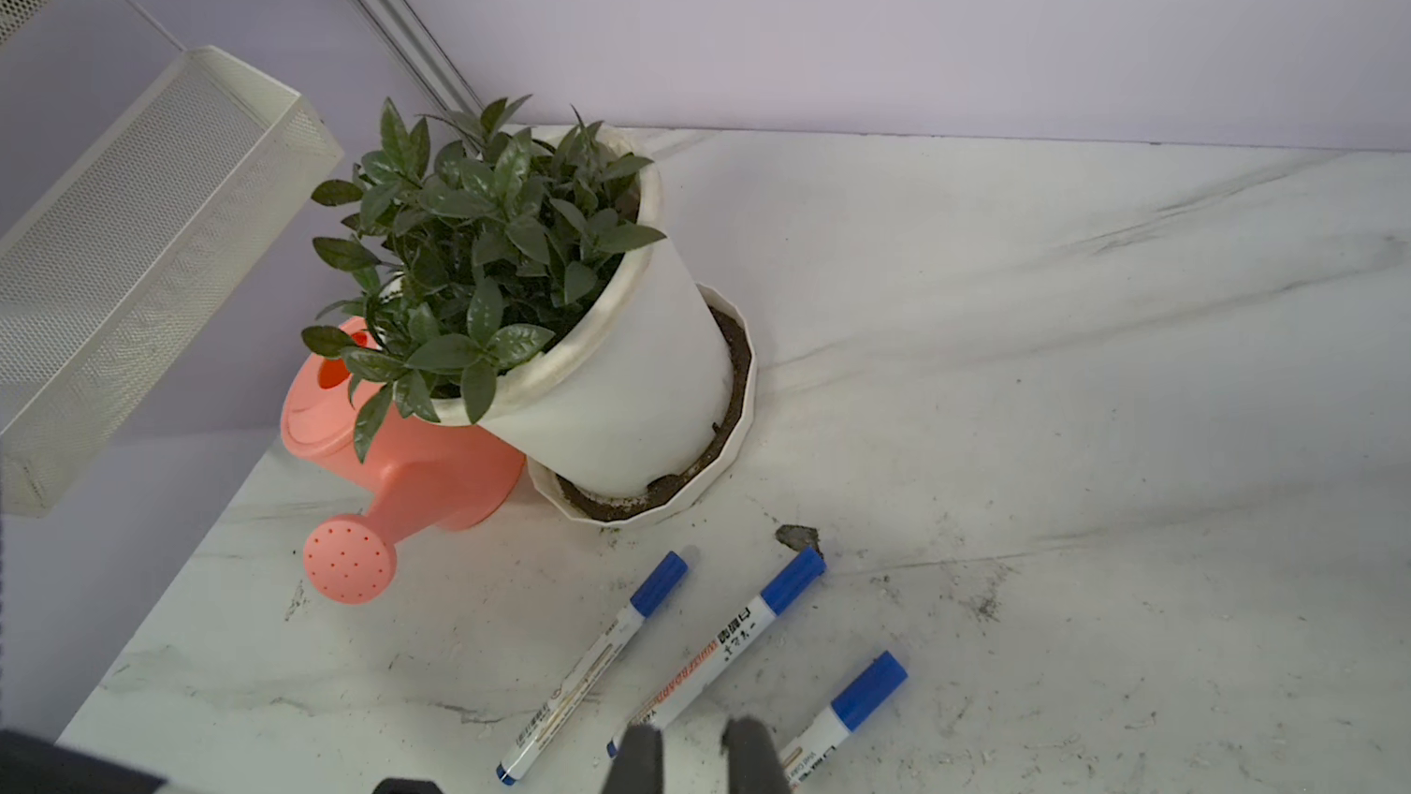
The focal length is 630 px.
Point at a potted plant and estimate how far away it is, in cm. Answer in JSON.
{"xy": [528, 302], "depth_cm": 27.5}
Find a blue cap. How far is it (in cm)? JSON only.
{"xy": [859, 700], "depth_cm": 27.1}
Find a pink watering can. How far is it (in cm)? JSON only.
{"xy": [441, 474], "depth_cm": 36.9}
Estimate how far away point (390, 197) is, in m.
0.23
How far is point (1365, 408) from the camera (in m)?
0.25
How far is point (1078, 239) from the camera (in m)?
0.34
